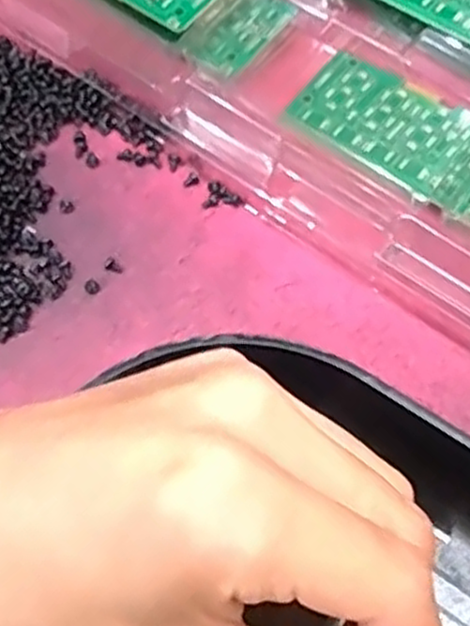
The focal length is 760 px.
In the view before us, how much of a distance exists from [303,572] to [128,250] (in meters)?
0.18

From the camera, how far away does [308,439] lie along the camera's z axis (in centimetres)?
15.6

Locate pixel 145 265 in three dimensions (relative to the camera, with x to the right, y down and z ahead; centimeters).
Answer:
(-3.4, -1.8, 29.0)

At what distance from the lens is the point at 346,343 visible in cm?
27.5

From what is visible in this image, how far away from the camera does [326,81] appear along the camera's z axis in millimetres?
318

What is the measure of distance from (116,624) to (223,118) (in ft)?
0.68

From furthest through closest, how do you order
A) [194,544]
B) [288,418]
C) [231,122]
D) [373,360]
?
[231,122] > [373,360] > [288,418] > [194,544]

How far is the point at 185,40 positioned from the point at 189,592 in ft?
0.78

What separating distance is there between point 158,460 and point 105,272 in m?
0.16

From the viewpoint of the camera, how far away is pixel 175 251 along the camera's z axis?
29.2 centimetres

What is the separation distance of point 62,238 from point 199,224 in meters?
0.05

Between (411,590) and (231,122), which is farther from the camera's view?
(231,122)

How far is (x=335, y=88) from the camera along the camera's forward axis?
1.037 ft

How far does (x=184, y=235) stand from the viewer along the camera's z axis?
29.5 cm

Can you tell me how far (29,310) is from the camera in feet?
0.93

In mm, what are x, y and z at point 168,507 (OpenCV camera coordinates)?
(-12, 34, 135)

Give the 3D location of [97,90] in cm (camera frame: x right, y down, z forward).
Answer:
(-5.7, -9.3, 31.5)

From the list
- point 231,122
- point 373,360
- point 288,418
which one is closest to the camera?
point 288,418

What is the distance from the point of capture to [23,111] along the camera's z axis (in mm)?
314

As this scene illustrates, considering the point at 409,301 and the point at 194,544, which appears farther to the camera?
the point at 409,301

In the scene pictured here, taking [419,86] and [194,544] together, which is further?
[419,86]

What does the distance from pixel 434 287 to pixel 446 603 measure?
10.9cm

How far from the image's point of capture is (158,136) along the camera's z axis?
308mm
